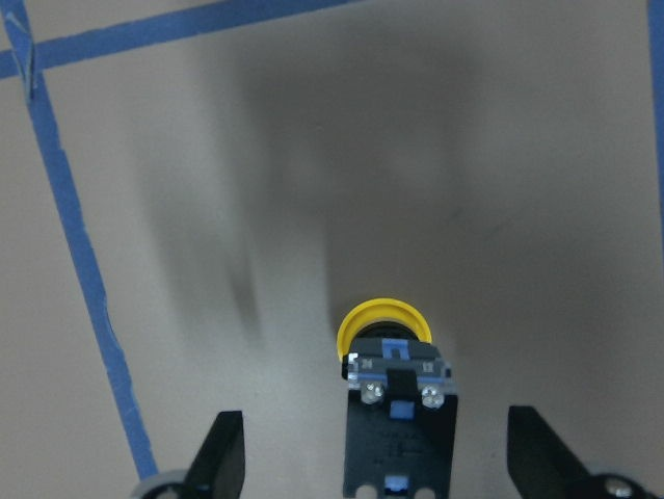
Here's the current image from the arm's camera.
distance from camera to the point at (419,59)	18.1 centimetres.
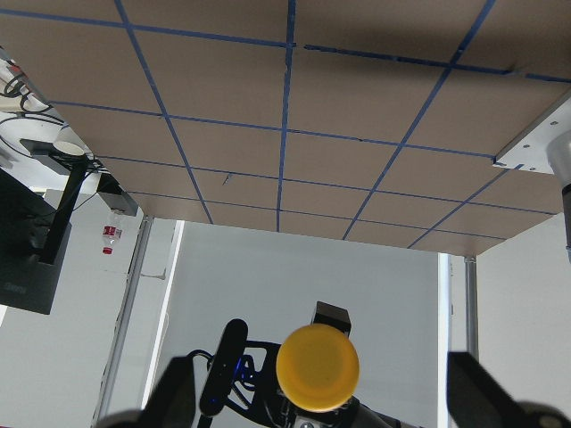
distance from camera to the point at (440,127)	76.2 centimetres.
